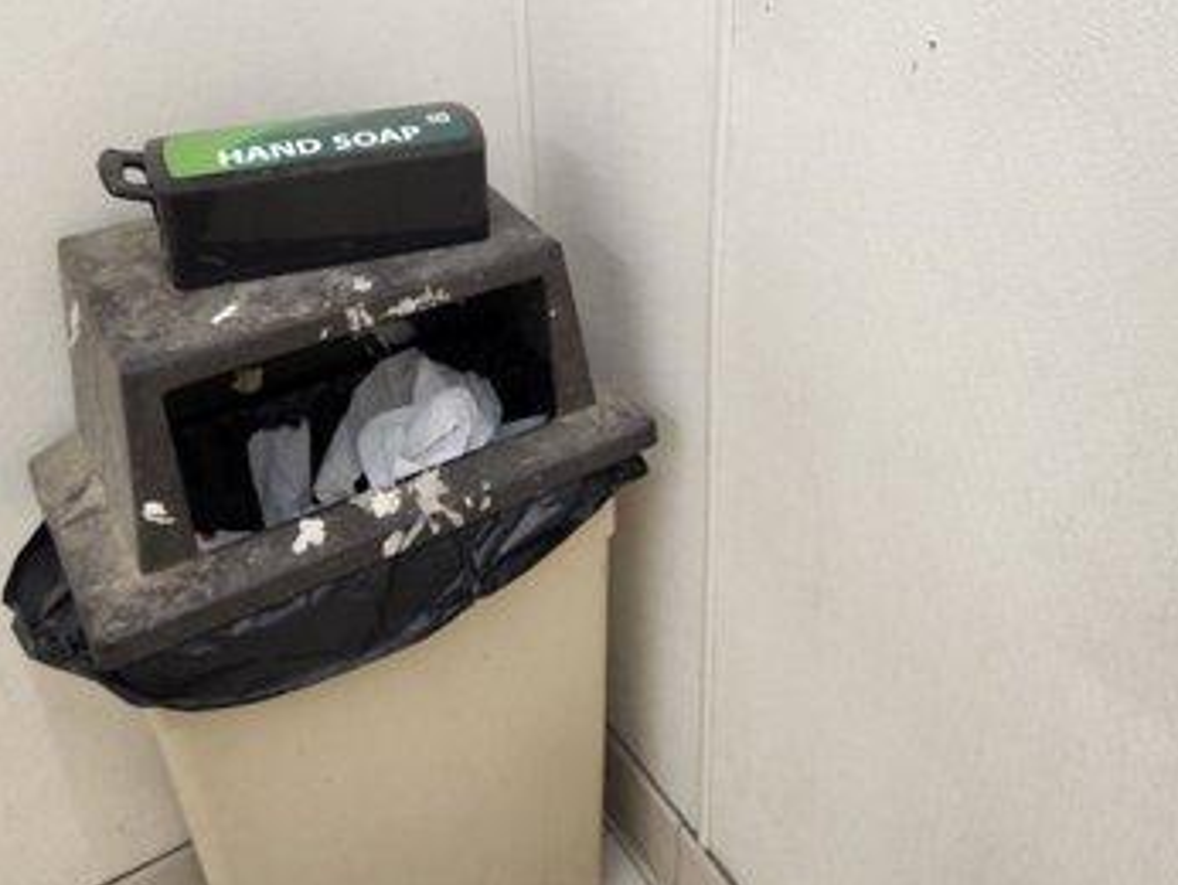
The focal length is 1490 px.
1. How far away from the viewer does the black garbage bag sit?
108.5 centimetres
